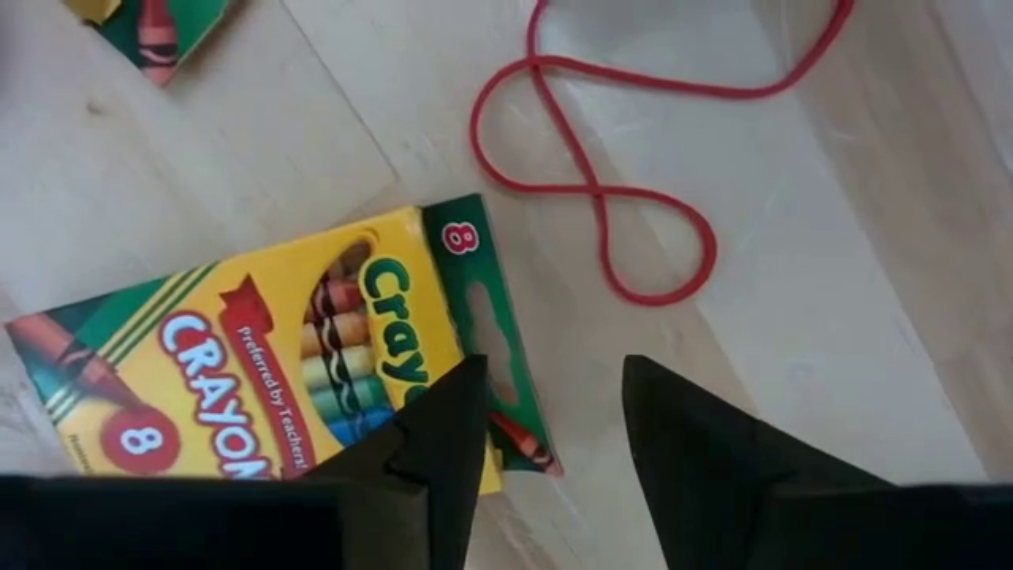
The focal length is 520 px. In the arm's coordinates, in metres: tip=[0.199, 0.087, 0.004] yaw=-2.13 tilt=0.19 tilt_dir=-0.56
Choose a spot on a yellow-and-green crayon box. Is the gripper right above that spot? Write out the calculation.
Yellow-and-green crayon box: pixel (223, 371)
Where the gripper would land: (547, 346)
Error right in the picture ≈ -0.075 m
Error up in the picture ≈ -0.002 m
Picture right, in the arm's axes = (cos(yaw), sin(yaw)) = (cos(-2.13), sin(-2.13)) = (-0.531, -0.848)
Picture up, in the arm's axes = (-sin(yaw), cos(yaw)) = (0.848, -0.531)
Move = error right · picture right + error up · picture up = -0.075 · (-0.531, -0.848) + (-0.002) · (0.848, -0.531) = (0.038, 0.065) m
Target = tip + move = (0.199, 0.087) + (0.038, 0.065) = (0.237, 0.152) m
Length of the move = √(0.038² + 0.065²) = 0.075 m
Lined up (within 0.02 m)? 0.075 ≥ 0.02, so no
